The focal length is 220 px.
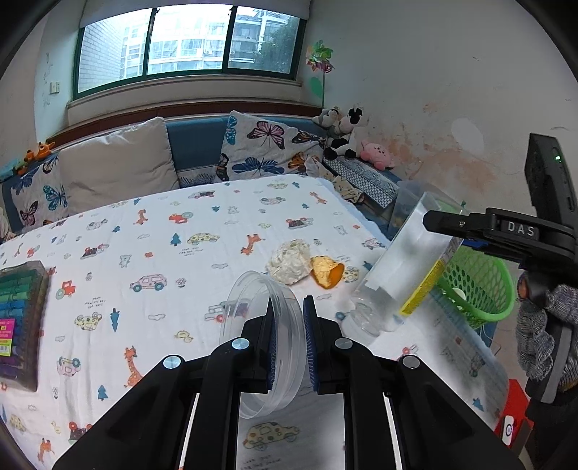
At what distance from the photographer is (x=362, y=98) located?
1164 millimetres

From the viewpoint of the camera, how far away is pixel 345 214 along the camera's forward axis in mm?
450

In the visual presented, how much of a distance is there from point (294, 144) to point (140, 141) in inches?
31.11

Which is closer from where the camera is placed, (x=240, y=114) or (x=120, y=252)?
(x=120, y=252)

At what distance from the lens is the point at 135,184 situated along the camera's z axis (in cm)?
78.5

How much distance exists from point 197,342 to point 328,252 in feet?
0.768

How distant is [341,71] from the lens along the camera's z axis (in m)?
1.210

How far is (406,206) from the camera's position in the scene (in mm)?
845

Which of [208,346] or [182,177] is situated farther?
[182,177]

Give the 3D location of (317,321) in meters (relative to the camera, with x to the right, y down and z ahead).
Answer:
(0.013, 0.032, 0.092)

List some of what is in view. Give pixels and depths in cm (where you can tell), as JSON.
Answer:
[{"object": "bed sheet", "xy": [145, 224], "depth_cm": 33.6}, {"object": "thin clear plastic lid", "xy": [291, 343]}]

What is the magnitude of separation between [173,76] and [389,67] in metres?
1.567

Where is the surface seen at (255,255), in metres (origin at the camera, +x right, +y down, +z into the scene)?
(-0.047, 0.013, 0.321)

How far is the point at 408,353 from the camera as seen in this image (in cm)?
22.4

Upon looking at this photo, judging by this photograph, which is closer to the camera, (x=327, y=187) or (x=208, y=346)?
(x=208, y=346)

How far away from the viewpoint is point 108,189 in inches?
28.08

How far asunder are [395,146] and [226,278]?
4.073 ft

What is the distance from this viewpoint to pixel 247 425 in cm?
15.0
